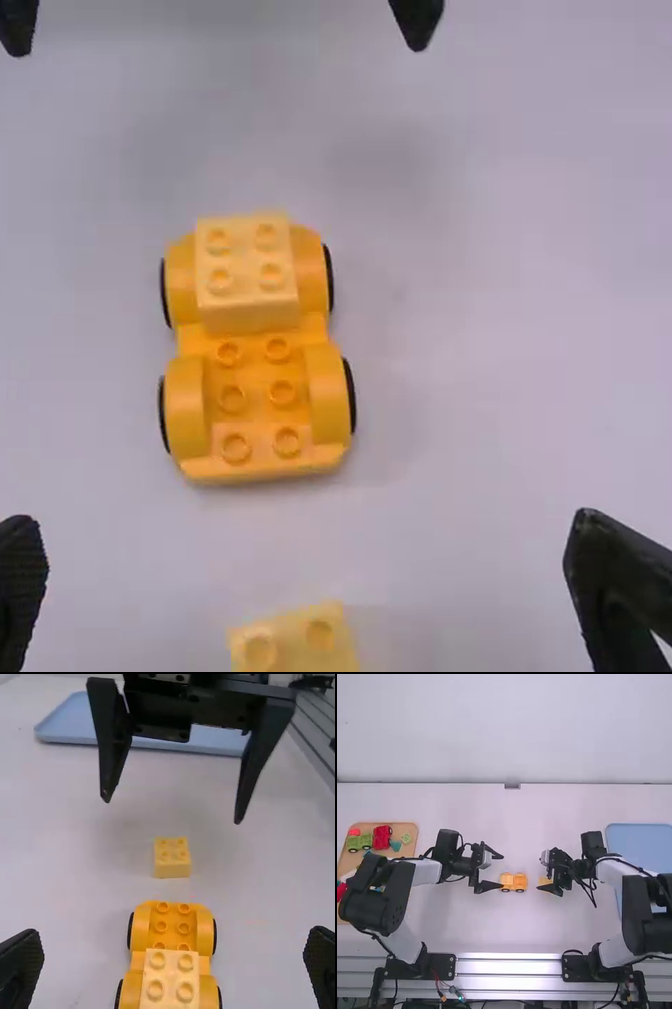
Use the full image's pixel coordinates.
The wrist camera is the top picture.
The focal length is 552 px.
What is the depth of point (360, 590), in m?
0.17
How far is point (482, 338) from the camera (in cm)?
21.1
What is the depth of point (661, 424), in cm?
19.4
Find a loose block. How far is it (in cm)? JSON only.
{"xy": [294, 641], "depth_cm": 14.5}
